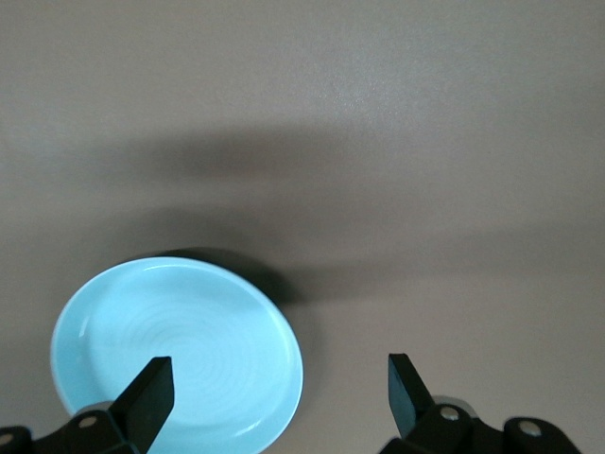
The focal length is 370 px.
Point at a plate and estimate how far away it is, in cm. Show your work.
Position in the image: (185, 309)
Opposite edges: (51, 355), (300, 355)
Apparent size = 300 - 51 = 249 px
Physical size ≈ 18.6 cm
Depth = focal length * physical size / apparent size = 370 * 18.6 / 249 = 27.6 cm
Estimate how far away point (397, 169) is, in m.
0.249
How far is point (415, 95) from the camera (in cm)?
23.5
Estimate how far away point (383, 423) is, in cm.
30.5
